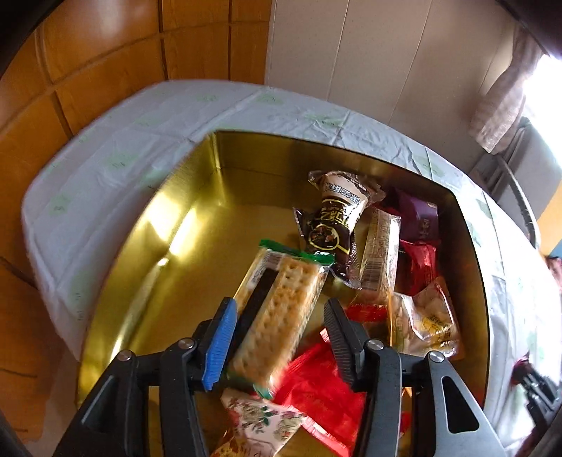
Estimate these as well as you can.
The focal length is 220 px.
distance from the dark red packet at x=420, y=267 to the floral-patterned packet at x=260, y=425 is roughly seventeen centimetres
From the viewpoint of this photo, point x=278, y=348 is twelve centimetres away.
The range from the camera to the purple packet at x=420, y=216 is eighteen centimetres.
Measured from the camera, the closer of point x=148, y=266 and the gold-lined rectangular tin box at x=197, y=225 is point x=148, y=266.
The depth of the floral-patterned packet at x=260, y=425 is nine centimetres.
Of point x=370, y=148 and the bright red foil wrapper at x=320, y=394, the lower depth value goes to the bright red foil wrapper at x=320, y=394.
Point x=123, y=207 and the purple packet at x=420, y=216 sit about thirty-one centimetres from each other.
